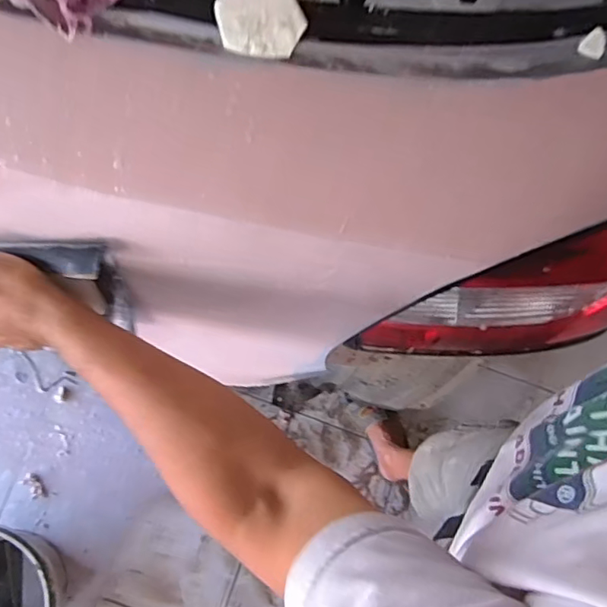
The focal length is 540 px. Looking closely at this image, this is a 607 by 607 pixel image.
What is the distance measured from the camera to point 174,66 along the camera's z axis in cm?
37.2

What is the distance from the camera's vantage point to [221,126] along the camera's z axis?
385mm

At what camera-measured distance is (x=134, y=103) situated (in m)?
0.37

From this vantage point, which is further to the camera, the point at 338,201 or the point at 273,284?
the point at 273,284

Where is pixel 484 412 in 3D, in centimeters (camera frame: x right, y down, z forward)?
(47.8, 31.1, 156.9)

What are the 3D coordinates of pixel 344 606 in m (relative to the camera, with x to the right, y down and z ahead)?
(0.020, 0.141, 0.237)

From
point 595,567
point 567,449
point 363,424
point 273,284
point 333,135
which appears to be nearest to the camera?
point 595,567

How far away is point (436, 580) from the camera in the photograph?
23.2cm

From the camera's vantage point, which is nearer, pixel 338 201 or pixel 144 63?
pixel 144 63

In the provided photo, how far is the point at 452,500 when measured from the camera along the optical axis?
2.682 feet

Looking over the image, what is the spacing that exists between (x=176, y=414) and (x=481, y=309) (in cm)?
32.9

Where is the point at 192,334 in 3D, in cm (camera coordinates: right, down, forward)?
(-10.9, 3.1, 51.7)

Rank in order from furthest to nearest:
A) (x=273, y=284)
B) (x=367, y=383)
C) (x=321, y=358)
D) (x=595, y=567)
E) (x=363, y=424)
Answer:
(x=363, y=424) → (x=367, y=383) → (x=321, y=358) → (x=273, y=284) → (x=595, y=567)

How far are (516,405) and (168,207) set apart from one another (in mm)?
1380

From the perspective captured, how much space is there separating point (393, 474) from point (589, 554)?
1.13 meters

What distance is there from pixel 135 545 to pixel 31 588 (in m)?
0.26

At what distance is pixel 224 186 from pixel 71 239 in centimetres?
13.4

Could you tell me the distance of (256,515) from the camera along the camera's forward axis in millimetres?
330

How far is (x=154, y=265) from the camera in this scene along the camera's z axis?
0.44 m

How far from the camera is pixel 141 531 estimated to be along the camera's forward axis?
118.9cm

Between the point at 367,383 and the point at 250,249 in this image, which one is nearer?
the point at 250,249

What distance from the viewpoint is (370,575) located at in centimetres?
24.1

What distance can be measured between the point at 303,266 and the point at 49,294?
200 millimetres
